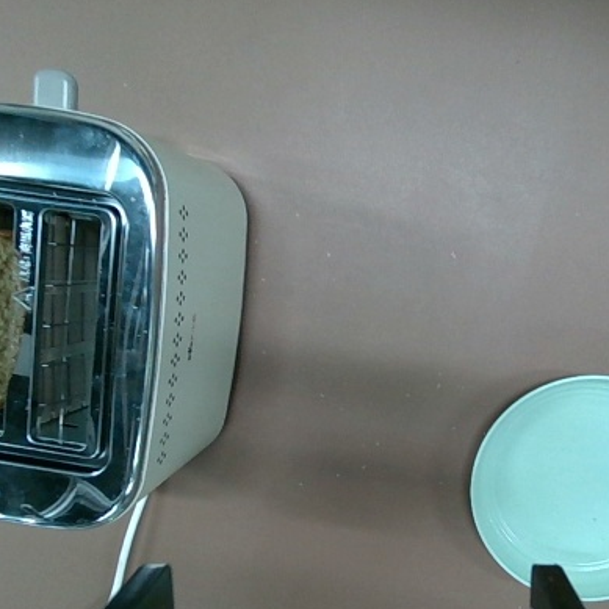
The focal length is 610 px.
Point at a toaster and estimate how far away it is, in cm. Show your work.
Position in the image: (127, 227)
Opposite edges: (64, 527), (81, 111)
Apparent size = sqrt((81 - 64)^2 + (527 - 111)^2) = 416 px
Actual size ≈ 24.7 cm
Depth = focal length * actual size / apparent size = 610 * 24.7 / 416 = 36.2 cm
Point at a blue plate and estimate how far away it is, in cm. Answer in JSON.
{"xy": [590, 481], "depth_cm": 52.5}
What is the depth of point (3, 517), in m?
0.37
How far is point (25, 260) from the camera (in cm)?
34.6
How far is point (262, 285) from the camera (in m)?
0.53
